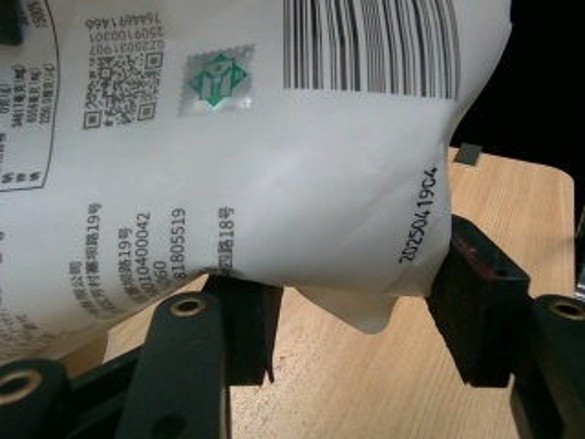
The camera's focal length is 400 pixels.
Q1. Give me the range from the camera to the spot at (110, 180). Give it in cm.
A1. Roughly 6.3 cm

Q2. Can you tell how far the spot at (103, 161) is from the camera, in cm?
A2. Roughly 6.5 cm

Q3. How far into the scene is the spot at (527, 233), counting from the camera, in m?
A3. Roughly 0.279 m

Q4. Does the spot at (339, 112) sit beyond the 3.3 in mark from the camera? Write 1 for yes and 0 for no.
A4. 0

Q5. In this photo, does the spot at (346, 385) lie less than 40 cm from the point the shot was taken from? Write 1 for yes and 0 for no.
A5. 1

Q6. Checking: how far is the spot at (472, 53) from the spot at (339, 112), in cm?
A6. Roughly 2.5 cm

